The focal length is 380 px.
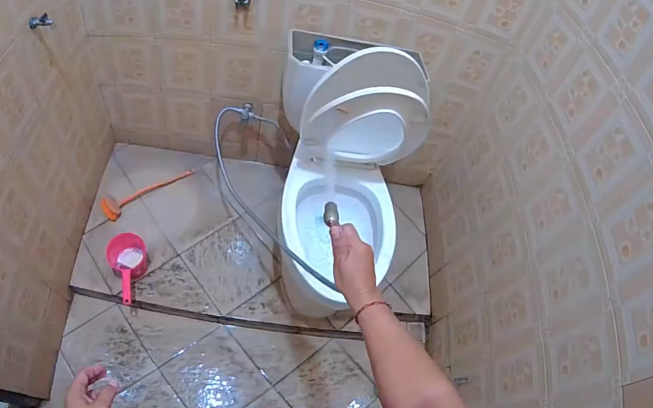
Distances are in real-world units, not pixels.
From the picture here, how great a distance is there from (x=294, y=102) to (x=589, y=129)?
0.830m

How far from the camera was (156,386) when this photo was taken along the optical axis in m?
1.128

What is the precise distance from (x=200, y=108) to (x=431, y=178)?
105.2 cm

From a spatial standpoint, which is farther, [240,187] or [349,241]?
[240,187]

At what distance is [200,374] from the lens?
1.204m

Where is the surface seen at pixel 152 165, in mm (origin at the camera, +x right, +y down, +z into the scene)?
(-761, -172, 1544)

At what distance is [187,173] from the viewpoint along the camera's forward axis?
1571 millimetres

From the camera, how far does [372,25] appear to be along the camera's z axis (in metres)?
1.107

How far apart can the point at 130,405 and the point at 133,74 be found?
1230 mm

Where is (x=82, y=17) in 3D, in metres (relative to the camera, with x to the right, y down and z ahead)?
(-0.801, -0.648, 0.981)

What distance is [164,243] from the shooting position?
4.511 feet

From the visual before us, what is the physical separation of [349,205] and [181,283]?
2.216 feet

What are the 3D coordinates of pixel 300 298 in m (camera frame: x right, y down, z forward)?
(-0.077, 0.298, 1.172)

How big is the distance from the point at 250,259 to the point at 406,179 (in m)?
0.865

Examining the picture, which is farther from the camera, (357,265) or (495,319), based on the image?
(495,319)

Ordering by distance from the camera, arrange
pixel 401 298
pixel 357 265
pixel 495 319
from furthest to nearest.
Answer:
pixel 401 298
pixel 495 319
pixel 357 265

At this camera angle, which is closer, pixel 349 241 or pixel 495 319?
pixel 349 241

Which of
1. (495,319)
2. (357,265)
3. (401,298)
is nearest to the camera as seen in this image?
(357,265)

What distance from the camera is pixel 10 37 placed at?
62.1 cm

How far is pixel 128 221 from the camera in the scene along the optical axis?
1381mm

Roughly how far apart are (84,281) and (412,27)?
146.3 cm

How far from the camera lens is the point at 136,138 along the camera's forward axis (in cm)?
155.1

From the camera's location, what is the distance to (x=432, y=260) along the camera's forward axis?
5.188 feet
